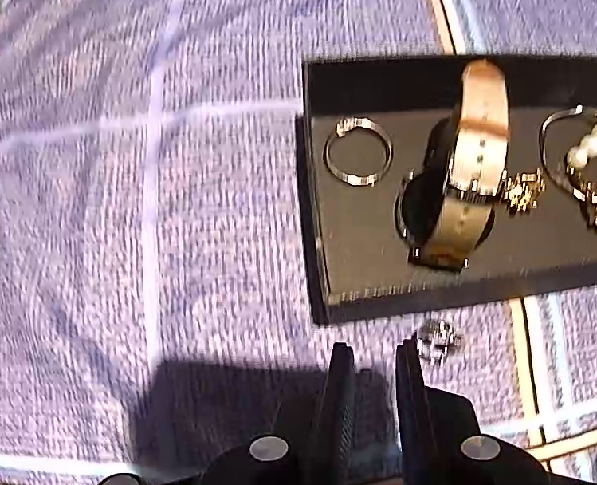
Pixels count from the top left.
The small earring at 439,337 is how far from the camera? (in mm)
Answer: 180 mm
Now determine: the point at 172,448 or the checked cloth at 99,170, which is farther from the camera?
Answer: the checked cloth at 99,170
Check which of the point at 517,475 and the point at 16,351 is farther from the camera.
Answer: the point at 16,351
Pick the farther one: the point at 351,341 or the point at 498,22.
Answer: the point at 498,22
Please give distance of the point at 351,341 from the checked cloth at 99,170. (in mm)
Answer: 133 mm
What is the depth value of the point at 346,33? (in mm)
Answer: 232 mm
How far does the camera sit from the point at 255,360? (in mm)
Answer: 178 mm
